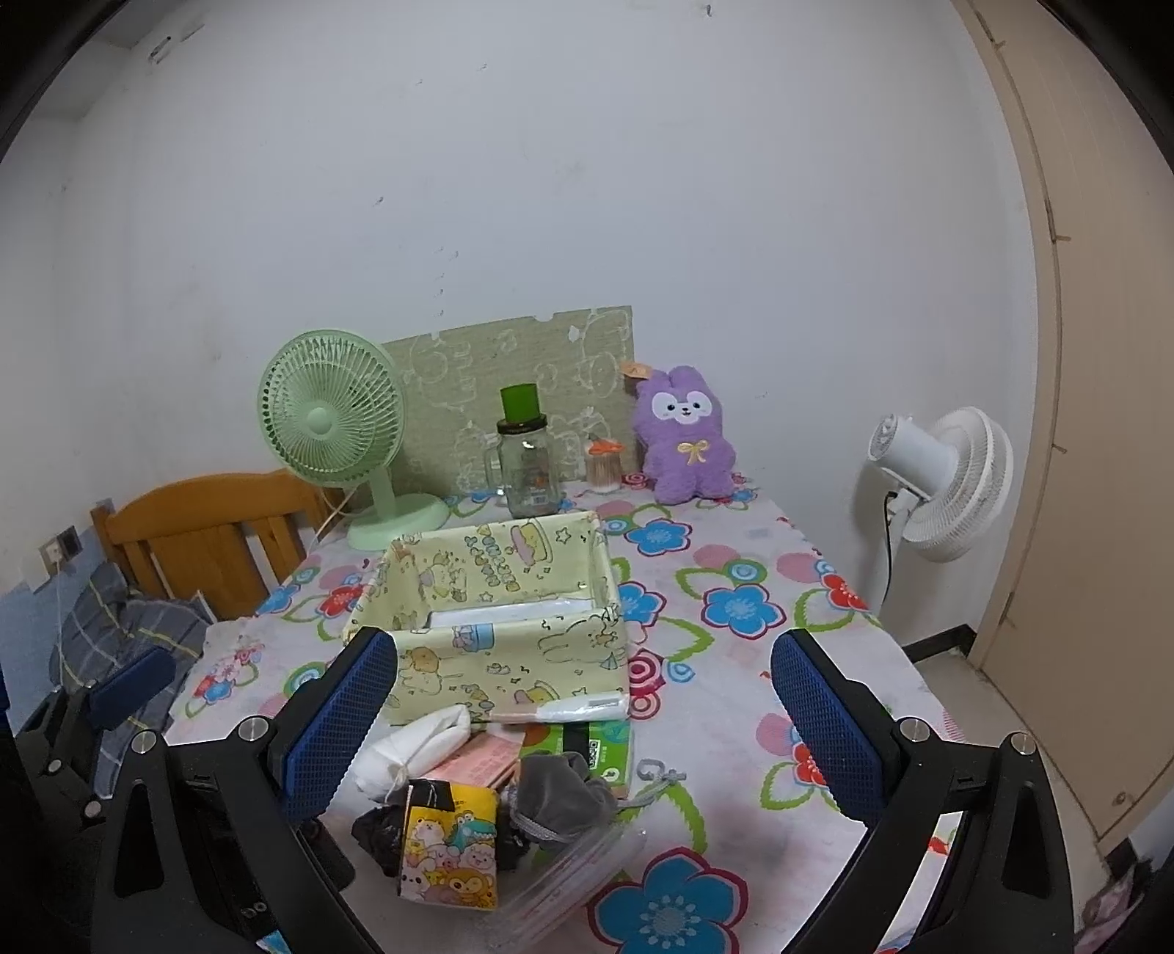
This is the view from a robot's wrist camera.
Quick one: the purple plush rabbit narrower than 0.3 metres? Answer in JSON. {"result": true}
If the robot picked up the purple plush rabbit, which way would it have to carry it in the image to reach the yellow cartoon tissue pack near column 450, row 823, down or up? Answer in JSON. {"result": "down"}
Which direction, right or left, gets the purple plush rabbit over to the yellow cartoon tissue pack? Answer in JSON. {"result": "left"}
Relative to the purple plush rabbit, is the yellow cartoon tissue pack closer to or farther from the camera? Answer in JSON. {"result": "closer"}
